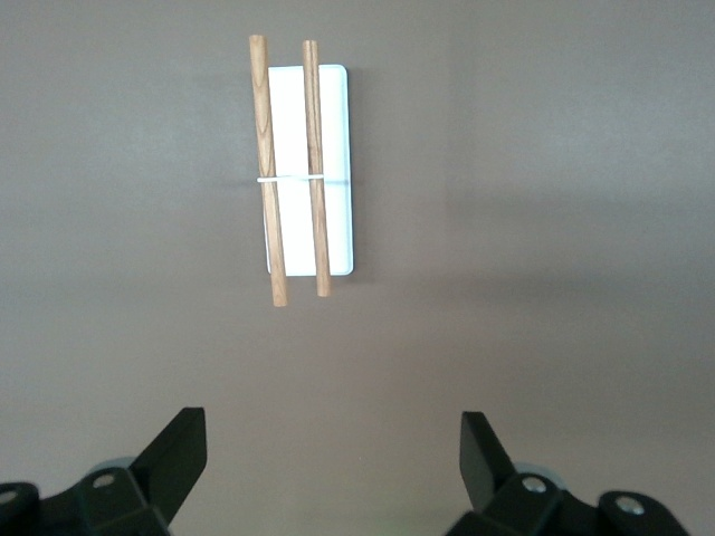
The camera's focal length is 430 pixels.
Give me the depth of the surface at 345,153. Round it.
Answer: 50 centimetres.
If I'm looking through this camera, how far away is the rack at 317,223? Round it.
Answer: 42 centimetres.
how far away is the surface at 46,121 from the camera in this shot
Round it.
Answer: 51 centimetres.
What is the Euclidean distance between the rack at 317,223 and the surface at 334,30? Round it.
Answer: 23 centimetres.
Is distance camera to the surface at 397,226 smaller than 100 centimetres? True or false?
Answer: True.
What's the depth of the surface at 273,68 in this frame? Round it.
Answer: 48 centimetres.
